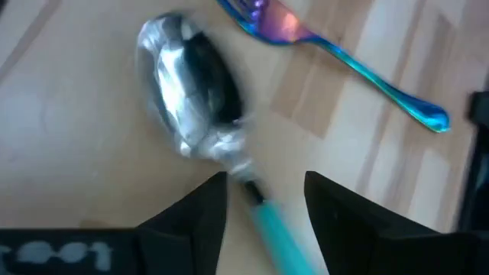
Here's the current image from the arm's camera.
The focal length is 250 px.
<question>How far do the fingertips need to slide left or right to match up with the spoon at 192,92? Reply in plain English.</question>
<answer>The lateral offset of the spoon at 192,92 from the gripper fingertips is 32 millimetres to the left.</answer>
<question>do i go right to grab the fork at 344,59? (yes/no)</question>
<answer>yes</answer>
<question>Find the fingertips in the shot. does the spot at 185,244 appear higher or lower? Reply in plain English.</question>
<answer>The spot at 185,244 is lower in the shot.</answer>
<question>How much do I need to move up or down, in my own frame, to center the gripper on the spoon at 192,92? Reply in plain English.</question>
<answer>Viewed through the wrist-mounted camera, the spoon at 192,92 is displaced vertically from the gripper's boresight by 40 millimetres up.</answer>
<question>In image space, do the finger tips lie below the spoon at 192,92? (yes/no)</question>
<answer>Yes.</answer>
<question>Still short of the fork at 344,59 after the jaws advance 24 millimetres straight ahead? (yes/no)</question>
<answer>yes</answer>
